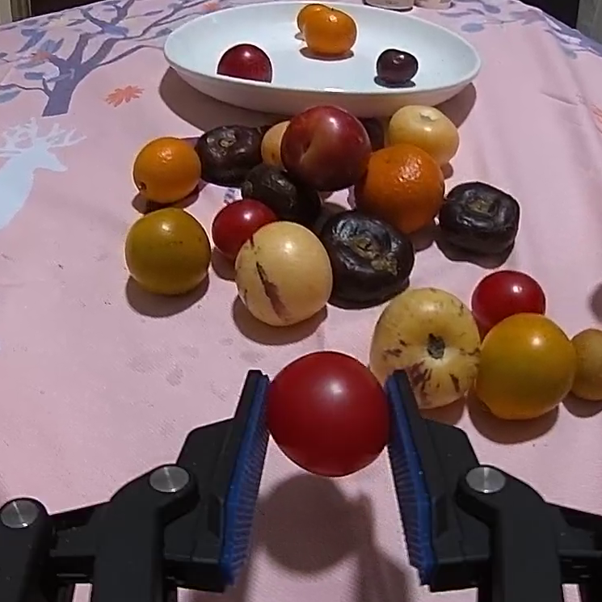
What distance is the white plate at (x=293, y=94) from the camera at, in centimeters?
28.6 centimeters
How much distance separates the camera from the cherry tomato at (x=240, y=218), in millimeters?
216 millimeters
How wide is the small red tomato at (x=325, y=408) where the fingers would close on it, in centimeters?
2.7 centimeters
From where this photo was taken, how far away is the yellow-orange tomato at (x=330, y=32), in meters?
0.394 meters
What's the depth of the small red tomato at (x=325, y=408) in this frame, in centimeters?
10.4 centimeters
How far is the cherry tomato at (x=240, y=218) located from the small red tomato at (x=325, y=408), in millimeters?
129 millimeters
